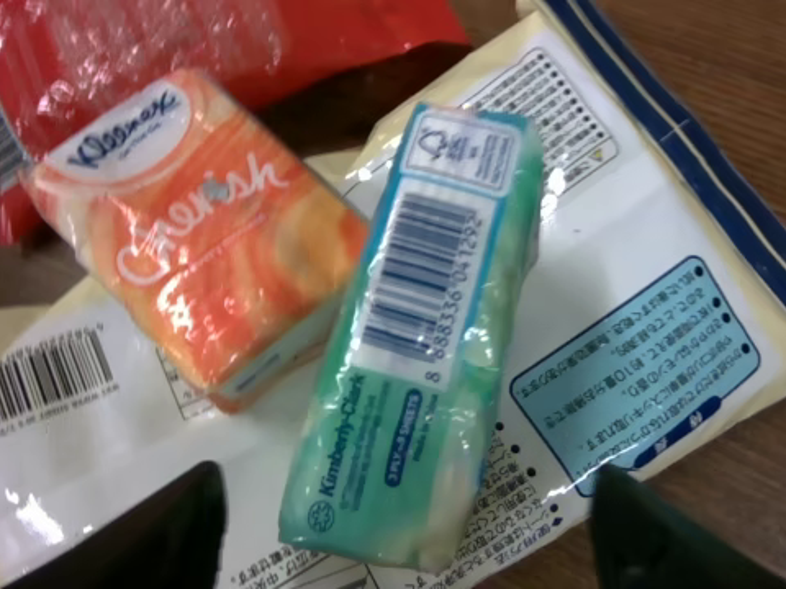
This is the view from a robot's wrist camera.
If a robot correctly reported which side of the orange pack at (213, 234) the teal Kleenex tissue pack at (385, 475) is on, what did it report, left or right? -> right
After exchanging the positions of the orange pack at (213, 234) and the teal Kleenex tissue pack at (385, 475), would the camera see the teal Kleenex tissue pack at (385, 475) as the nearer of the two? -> no
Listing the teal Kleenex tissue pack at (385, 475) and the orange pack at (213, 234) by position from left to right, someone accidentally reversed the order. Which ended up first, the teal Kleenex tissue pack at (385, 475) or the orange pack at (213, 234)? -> the teal Kleenex tissue pack
